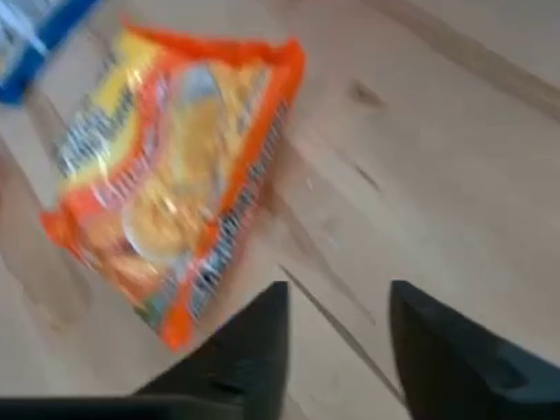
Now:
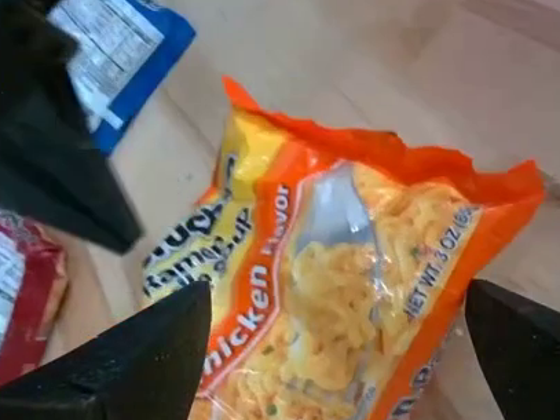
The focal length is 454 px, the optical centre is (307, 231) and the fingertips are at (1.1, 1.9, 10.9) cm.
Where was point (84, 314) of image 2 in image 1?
[15, 219]
